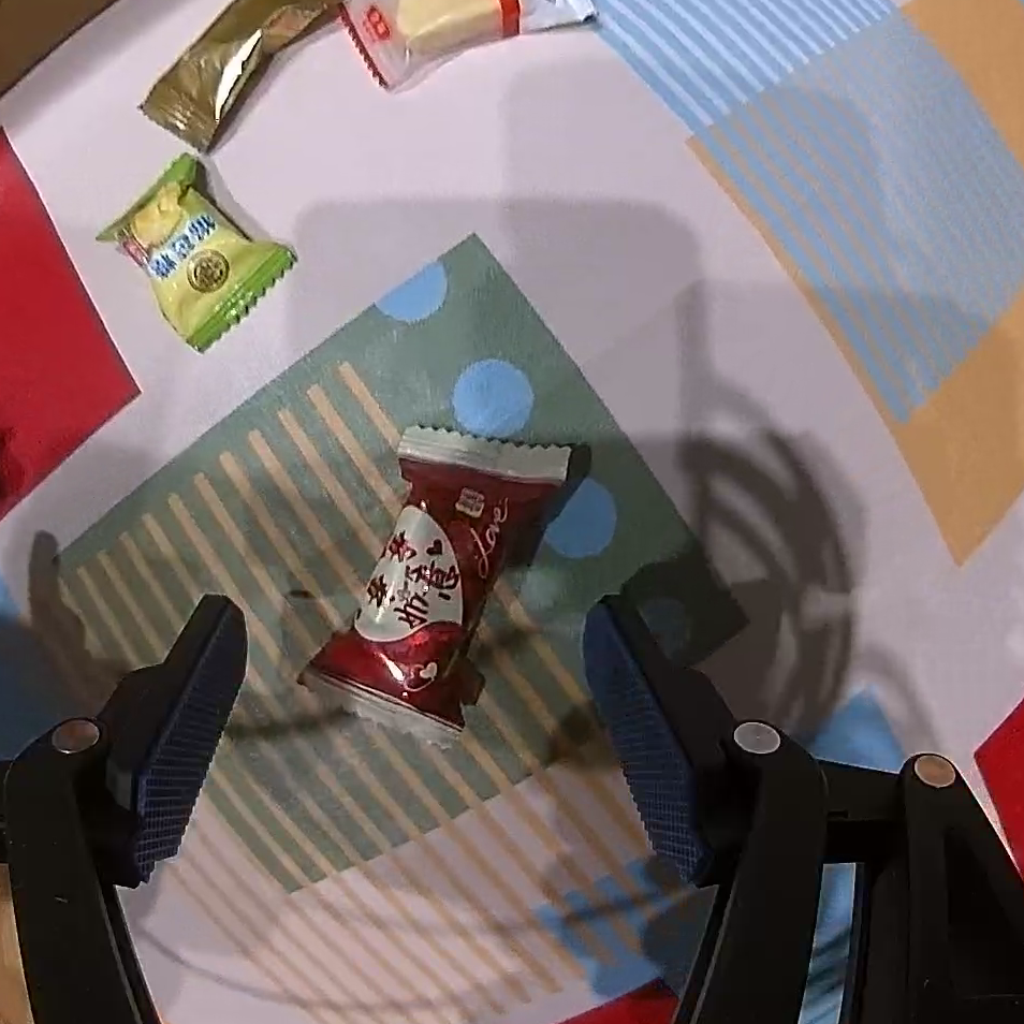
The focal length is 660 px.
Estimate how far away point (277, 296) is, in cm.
14.8
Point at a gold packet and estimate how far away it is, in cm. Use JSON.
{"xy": [192, 101], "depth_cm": 14.9}
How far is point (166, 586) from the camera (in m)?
0.148
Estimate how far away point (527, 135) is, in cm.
14.3
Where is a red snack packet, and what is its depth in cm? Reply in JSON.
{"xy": [401, 669], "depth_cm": 12.2}
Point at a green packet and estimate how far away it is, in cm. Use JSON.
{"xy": [204, 266], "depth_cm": 14.0}
